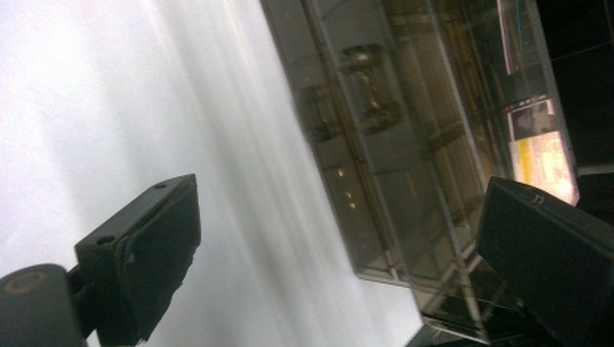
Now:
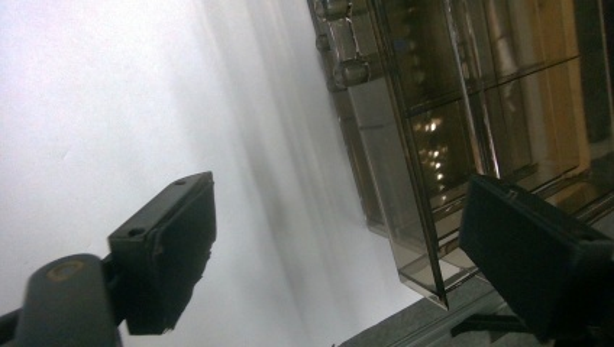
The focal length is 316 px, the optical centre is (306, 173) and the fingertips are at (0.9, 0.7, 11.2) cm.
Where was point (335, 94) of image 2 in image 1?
[314, 145]
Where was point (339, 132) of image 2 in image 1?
[319, 180]
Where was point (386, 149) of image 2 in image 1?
[409, 192]
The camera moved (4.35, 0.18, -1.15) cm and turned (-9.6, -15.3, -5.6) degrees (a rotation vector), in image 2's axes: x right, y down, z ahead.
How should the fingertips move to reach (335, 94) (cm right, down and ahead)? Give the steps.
Match in image 1: (314, 145)
Lens distortion: small
Corrected for the turn = (314, 145) rotated by (9.6, 15.3, 5.6) degrees = (408, 93)
Shift in x = 408 − 335 = 73 px
Pixels from centre = 408 − 306 = 102 px
Depth = (focal length × move right − pixels from centre × move ahead) / shift = (316 × 4.35 − 102 × (-1.15)) / 73 = (1374.6 − (-117.3)) / 73 = 1491.9 / 73 = 20.4 cm
Right of the camera = (x − centre x) × depth / focal length = (335 − 306) × 20.4 / 316 = 1.9 cm
Down from the camera = (y − centre y) × depth / focal length = (94 − 173) × 20.4 / 316 = -5.1 cm
Offset = (right, down, depth) − fingertips = (1.9, -5.1, 20.4) − (0.9, 0.7, 11.2) = (1.0, -5.8, 9.2) cm
Is that point where the fingertips would close? no
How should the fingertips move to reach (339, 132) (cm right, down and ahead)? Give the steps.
Match in image 1: (319, 180)
Lens distortion: small
Corrected for the turn = (319, 180) rotated by (9.6, 15.3, 5.6) degrees = (409, 131)
Shift in x = 409 − 339 = 70 px
Pixels from centre = 409 − 306 = 103 px
Depth = (focal length × move right − pixels from centre × move ahead) / shift = (316 × 4.35 − 103 × (-1.15)) / 70 = (1374.6 − (-118.45)) / 70 = 1493.05 / 70 = 21.3 cm
Right of the camera = (x − centre x) × depth / focal length = (339 − 306) × 21.3 / 316 = 2.2 cm
Down from the camera = (y − centre y) × depth / focal length = (132 − 173) × 21.3 / 316 = -2.8 cm
Offset = (right, down, depth) − fingertips = (2.2, -2.8, 21.3) − (0.9, 0.7, 11.2) = (1.3, -3.5, 10.1) cm
Is that point where the fingertips would close? no
